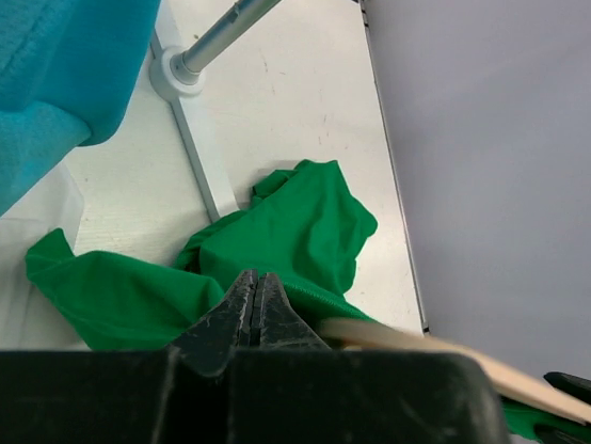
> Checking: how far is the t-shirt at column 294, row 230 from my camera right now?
0.482 m
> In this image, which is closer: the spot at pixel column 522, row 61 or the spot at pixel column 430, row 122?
the spot at pixel column 522, row 61
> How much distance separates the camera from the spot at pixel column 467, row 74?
0.749 m
